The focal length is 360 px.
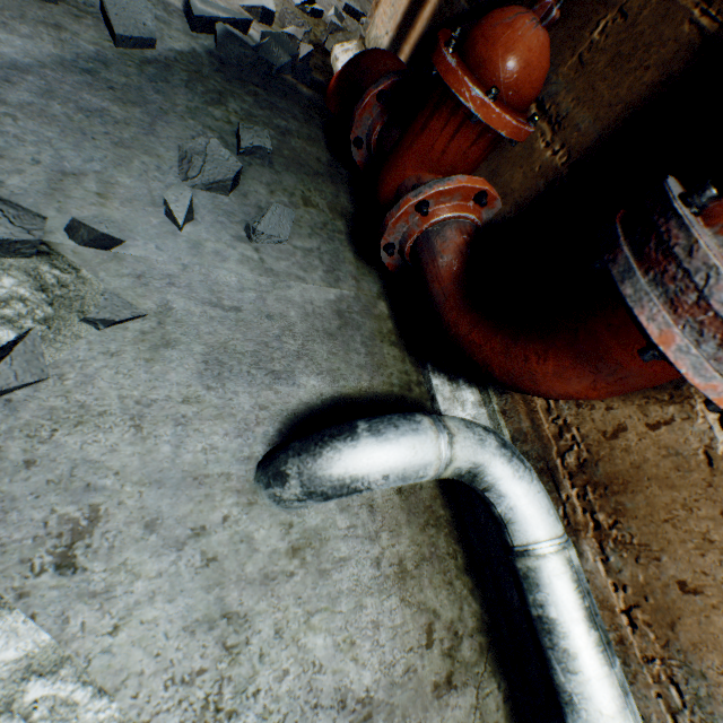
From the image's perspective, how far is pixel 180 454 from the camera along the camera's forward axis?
746 mm

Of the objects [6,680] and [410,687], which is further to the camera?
[410,687]

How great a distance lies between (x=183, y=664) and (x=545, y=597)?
2.26ft

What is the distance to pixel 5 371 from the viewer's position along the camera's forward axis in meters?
0.60

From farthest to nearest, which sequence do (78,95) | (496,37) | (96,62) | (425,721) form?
(96,62) > (78,95) > (496,37) > (425,721)

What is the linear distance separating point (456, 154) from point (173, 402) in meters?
1.01

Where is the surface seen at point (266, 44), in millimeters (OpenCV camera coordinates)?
(-401, -1331, 1519)

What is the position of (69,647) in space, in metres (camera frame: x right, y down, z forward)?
(-0.45, 0.44, 0.55)

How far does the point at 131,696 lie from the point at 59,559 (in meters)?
0.24

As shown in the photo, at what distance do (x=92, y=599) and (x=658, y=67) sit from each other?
1472mm

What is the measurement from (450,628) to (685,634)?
455mm

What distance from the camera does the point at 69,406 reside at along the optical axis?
0.69 metres

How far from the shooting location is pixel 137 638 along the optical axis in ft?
1.95

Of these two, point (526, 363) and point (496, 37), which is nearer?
point (526, 363)

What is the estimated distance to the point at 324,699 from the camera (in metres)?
0.68

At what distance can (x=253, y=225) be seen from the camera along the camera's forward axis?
3.49ft

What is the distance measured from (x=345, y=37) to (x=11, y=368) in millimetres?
2209

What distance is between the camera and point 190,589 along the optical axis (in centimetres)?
66

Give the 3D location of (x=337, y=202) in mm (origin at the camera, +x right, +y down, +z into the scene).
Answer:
(-94, -614, 1399)

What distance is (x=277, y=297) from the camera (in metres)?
1.05

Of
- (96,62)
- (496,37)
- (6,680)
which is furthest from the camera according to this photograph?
(96,62)

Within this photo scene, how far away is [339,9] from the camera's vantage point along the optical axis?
2342 mm

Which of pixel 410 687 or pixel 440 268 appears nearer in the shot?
pixel 410 687
